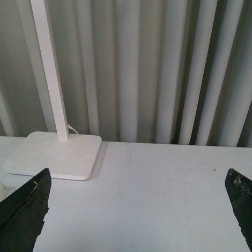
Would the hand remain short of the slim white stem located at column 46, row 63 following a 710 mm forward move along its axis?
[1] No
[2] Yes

1

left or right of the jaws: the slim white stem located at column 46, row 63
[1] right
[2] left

2

